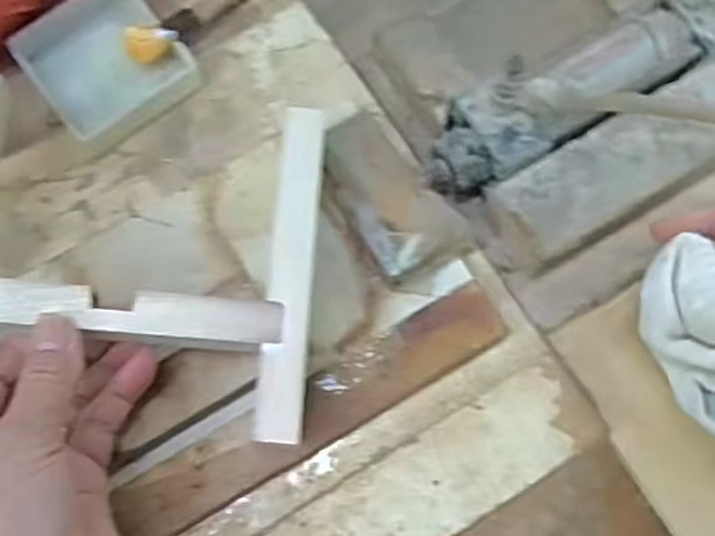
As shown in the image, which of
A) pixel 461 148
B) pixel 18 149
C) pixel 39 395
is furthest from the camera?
pixel 18 149

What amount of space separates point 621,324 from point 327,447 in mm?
156

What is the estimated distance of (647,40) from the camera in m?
0.364

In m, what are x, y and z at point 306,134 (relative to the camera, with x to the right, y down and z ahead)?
(-0.023, -0.059, 0.332)

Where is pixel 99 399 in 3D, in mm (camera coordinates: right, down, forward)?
(-109, 56, 309)

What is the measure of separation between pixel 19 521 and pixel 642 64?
0.329 m

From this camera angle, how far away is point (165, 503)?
0.311m

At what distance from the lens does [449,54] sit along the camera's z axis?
1.290 ft

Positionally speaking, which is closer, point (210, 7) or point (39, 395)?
point (39, 395)

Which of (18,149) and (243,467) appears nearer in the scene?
(243,467)

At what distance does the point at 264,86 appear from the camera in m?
0.396

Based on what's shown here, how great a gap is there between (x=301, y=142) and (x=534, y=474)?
18.3cm

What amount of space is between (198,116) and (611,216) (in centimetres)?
21.3

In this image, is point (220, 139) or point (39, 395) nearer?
point (39, 395)

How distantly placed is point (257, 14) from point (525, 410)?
25.1cm

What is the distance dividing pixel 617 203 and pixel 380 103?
0.131m

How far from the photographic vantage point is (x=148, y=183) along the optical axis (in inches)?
14.90

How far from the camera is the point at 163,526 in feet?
1.020

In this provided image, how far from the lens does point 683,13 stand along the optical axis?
36.5 cm

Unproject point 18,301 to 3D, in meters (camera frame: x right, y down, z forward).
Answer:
(-0.137, 0.014, 0.294)

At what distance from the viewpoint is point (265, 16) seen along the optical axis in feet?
1.341

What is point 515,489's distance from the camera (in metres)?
0.334

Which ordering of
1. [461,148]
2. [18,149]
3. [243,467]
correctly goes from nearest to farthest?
[243,467], [461,148], [18,149]
